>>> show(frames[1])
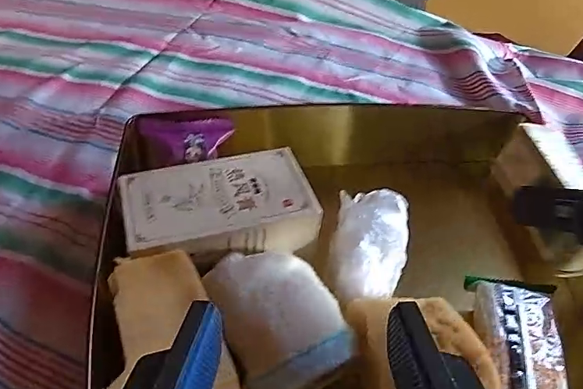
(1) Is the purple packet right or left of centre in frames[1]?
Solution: Left
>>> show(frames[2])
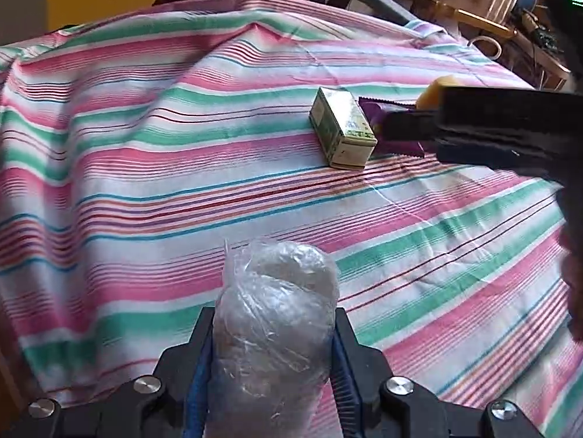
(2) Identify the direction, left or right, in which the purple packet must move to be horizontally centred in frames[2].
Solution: Left
